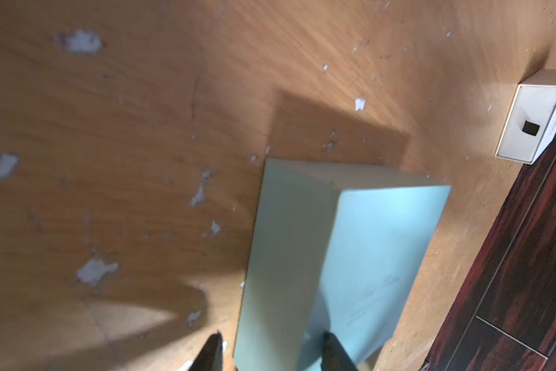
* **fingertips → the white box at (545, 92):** 15 in
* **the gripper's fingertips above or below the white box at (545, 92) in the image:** below
